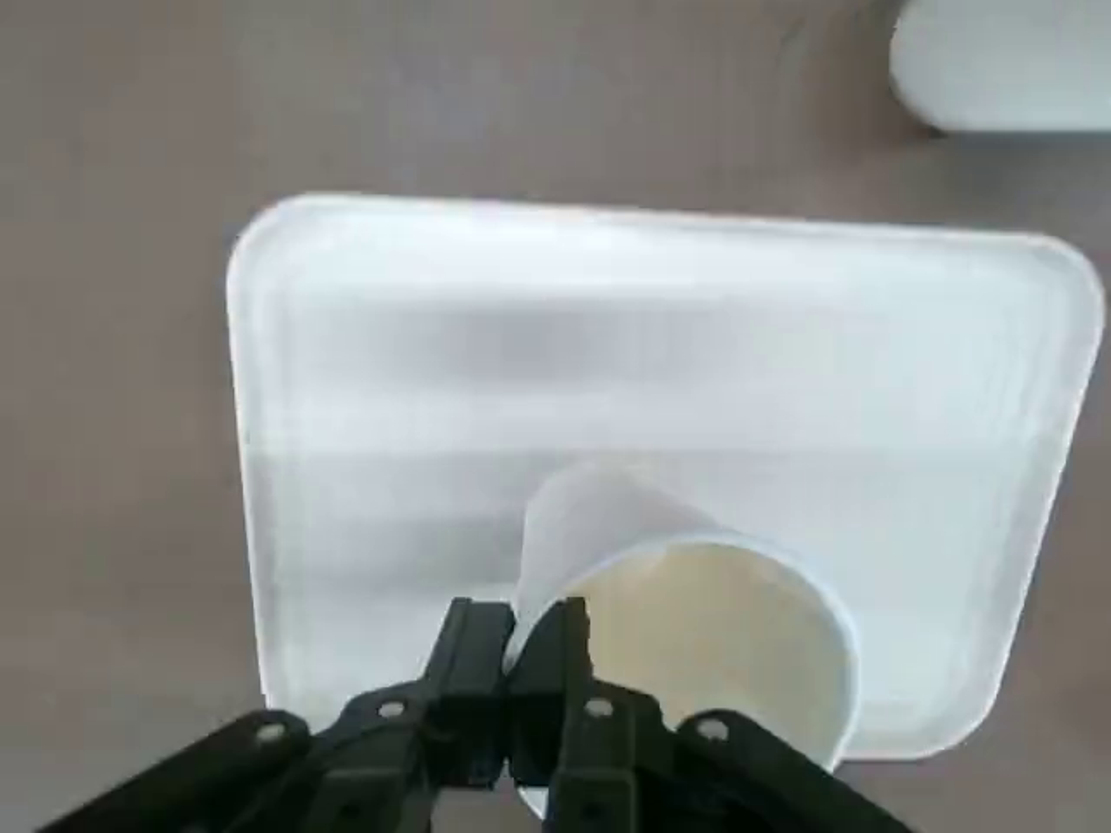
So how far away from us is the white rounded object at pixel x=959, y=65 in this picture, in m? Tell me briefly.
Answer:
Estimated at 0.220 m.
